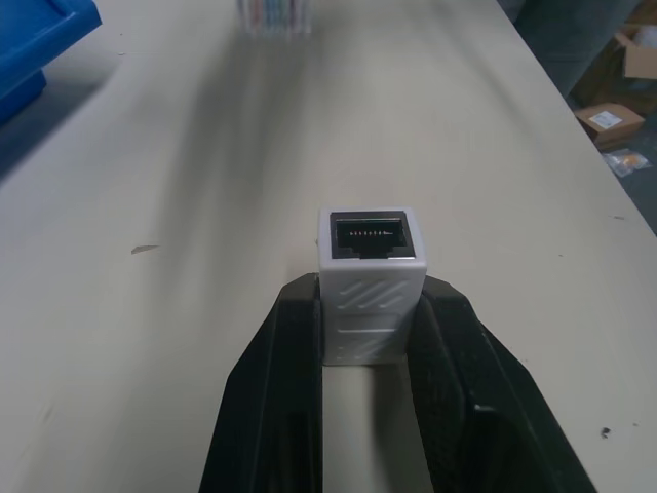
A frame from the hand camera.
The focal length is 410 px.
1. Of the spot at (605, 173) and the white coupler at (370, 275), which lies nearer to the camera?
The white coupler at (370, 275), it seems.
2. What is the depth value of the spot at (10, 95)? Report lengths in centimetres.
Around 15.0 centimetres.
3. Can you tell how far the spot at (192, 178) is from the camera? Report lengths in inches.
Roughly 5.5 inches.
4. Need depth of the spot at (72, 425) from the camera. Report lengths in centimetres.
Around 8.9 centimetres.
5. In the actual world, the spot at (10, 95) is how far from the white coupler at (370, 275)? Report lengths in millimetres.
It's about 159 millimetres.
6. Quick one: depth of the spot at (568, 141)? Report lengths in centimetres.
16.8 centimetres from the camera.
